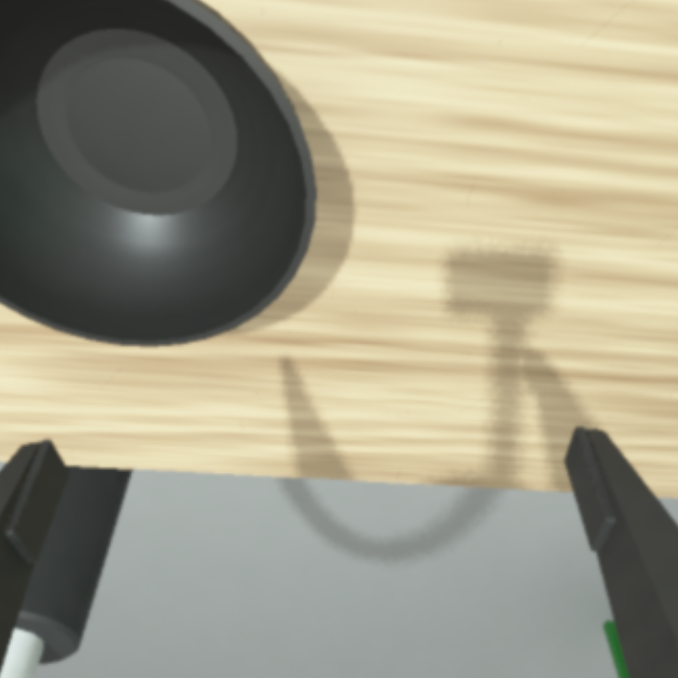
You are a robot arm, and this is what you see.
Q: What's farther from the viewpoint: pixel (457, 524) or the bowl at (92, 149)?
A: pixel (457, 524)
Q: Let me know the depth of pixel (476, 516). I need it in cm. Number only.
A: 152.3
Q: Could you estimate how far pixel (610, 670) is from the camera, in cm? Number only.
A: 217.2
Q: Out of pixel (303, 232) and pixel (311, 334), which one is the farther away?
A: pixel (311, 334)
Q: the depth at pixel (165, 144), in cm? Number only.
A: 21.3
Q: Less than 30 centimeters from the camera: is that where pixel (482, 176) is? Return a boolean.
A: True
